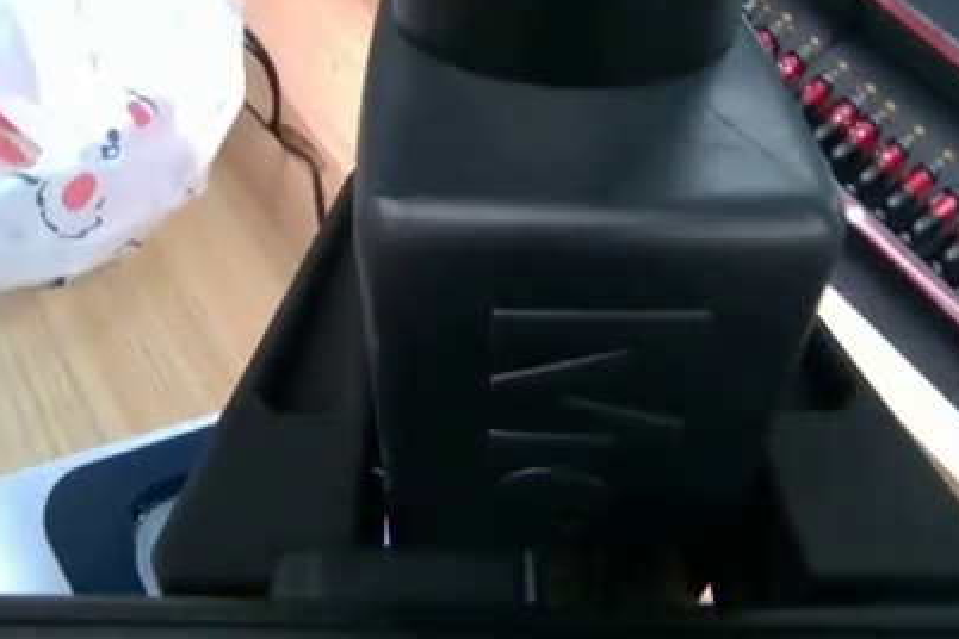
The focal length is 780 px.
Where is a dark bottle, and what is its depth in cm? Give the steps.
Pixel: (900, 206)
Edges: (886, 221), (950, 151)
Size in pixels = √((950 - 886)² + (221 - 151)²) = 95 px
Actual size ≈ 21.7 cm
Depth = focal length · actual size / size in pixels = 780 · 21.7 / 95 = 178.2 cm
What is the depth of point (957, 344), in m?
1.790
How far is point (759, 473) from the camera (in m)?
0.076
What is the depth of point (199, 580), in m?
0.064
